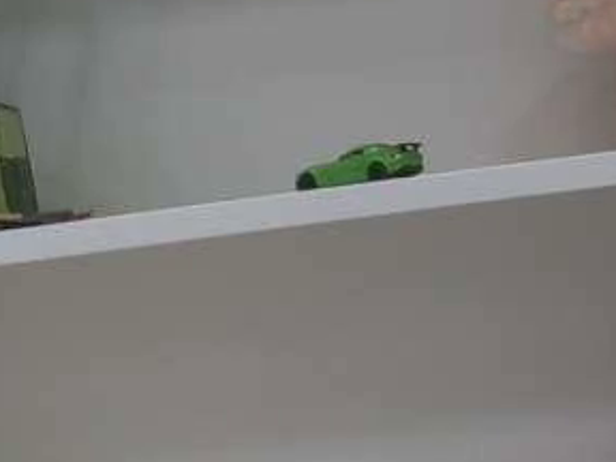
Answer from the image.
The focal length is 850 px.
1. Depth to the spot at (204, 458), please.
716 mm
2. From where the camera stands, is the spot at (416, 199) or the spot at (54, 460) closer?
The spot at (416, 199)
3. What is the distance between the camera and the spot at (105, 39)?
715 mm
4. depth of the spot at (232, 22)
705 mm
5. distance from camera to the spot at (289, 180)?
704 mm
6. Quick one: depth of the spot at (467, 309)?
693 mm
